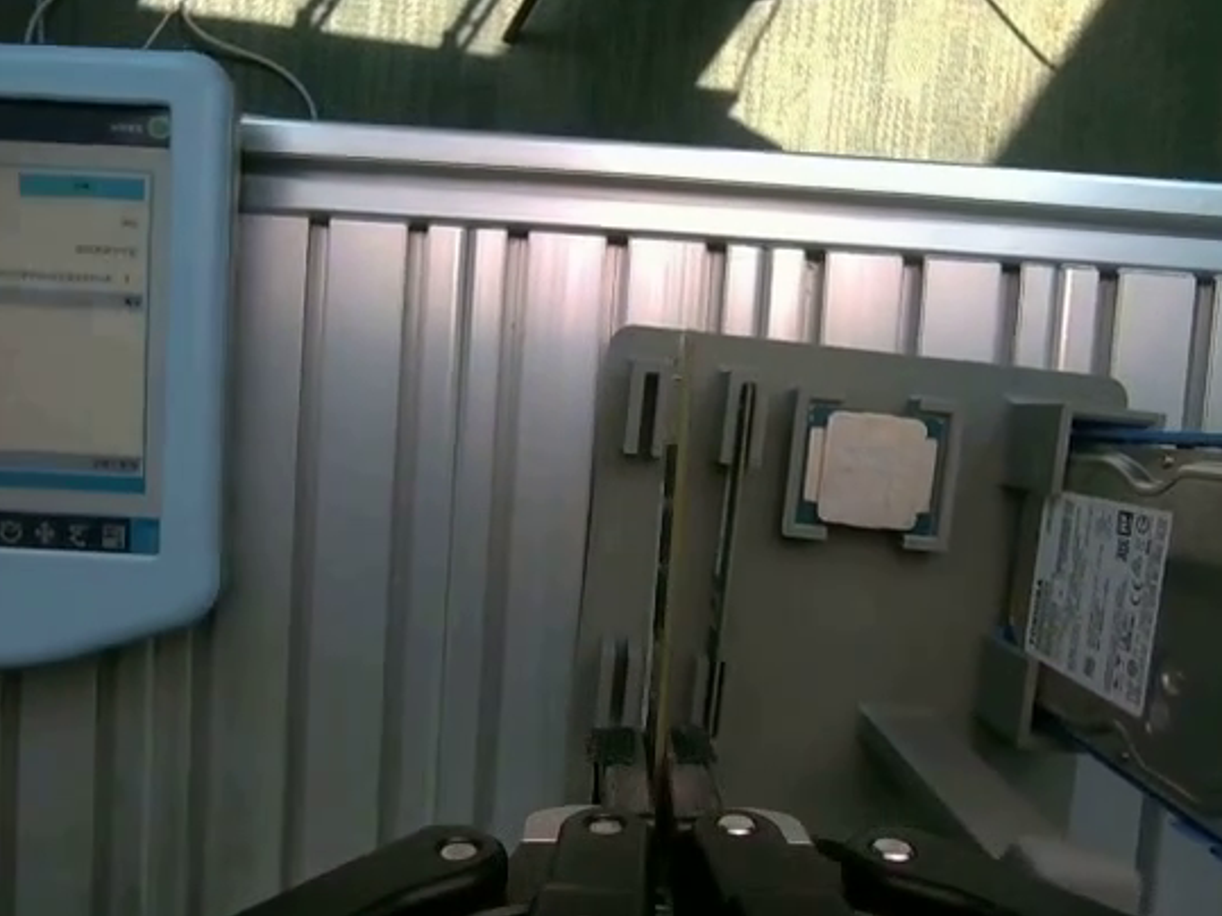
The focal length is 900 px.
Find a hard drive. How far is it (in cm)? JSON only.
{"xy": [1207, 715], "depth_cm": 23.6}
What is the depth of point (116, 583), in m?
0.33
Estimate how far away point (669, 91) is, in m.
1.18
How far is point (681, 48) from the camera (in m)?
1.17
